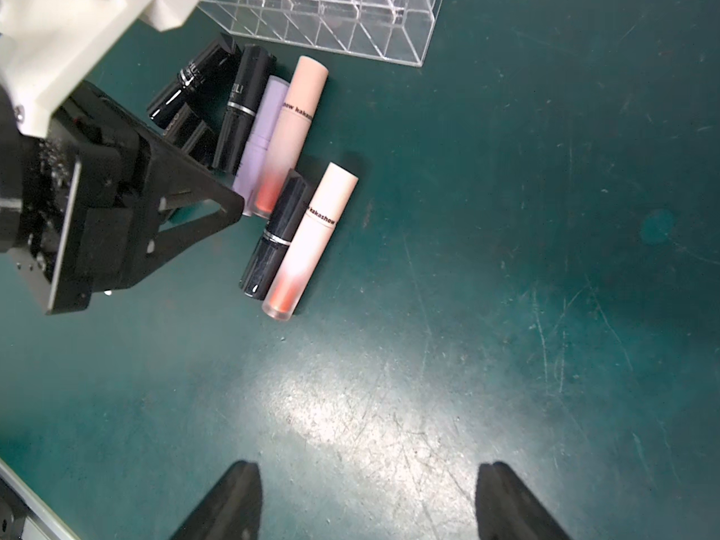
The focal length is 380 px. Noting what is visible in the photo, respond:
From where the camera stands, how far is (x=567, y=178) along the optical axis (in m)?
0.185

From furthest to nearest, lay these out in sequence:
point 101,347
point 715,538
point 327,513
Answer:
point 101,347 → point 327,513 → point 715,538

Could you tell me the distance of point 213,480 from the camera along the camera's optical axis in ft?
0.851

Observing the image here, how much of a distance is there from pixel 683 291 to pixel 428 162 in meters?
0.130

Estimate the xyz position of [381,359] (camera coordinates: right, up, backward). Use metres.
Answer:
(0.013, -0.047, -0.217)

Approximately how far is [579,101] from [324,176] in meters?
0.133

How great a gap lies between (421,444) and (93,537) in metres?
0.285

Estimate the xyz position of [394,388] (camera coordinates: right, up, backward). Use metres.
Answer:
(0.020, -0.062, -0.214)

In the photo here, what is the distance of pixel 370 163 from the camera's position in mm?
225

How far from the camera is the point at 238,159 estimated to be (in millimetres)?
243

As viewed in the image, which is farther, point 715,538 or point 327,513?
point 327,513

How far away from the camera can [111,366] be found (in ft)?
0.989

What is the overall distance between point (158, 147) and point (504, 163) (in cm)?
16.3

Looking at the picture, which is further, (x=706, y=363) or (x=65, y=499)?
(x=65, y=499)

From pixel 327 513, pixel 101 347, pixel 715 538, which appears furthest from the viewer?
pixel 101 347

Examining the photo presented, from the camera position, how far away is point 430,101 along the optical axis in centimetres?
21.2

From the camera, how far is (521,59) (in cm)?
19.5

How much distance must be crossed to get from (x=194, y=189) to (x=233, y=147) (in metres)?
0.061

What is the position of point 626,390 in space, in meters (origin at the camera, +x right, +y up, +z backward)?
(0.121, -0.051, -0.173)

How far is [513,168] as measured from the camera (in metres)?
0.194

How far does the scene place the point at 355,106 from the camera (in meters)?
0.230

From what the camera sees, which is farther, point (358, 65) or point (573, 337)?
point (358, 65)
